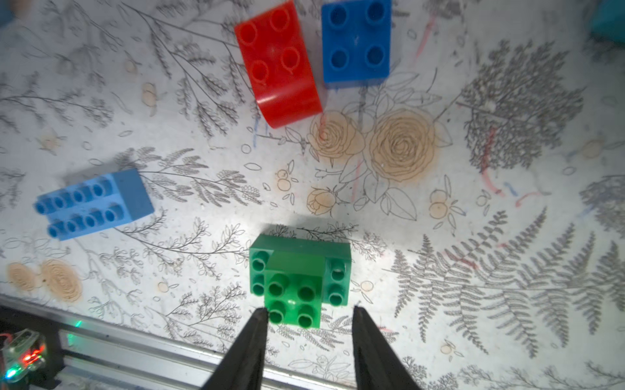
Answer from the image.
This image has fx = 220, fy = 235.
### Which word wrongly describes where the small blue brick at (x=96, y=205) is relative to the dark blue lego brick at (x=354, y=22), right or left? Format: JSON
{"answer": "right"}

### Scanning the camera image from right to left, does the small blue brick at (x=96, y=205) show up later than the gripper? Format: JSON
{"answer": "yes"}

